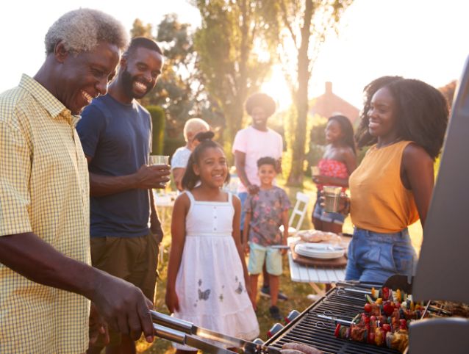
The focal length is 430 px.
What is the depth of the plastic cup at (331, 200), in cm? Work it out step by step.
Edges: (332, 185), (332, 212)
Real size ~ 19.7 cm
Size in the image = 212 - 185 = 27 px
Depth = focal length * real size / size in the image = 430 * 19.7 / 27 = 313.7 cm
